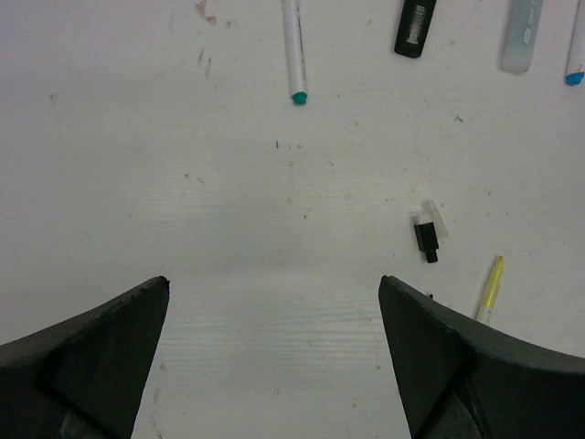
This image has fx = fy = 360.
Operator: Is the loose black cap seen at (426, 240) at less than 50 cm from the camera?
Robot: Yes
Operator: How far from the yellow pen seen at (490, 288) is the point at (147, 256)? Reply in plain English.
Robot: Around 28.6 cm, point to point.
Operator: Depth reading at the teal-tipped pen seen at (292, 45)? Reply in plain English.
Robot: 29.4 cm from the camera.
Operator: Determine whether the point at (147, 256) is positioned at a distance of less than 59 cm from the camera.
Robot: Yes
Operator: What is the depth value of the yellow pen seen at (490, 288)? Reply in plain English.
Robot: I'd estimate 30.1 cm.
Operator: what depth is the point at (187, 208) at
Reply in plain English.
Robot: I'd say 28.8 cm.
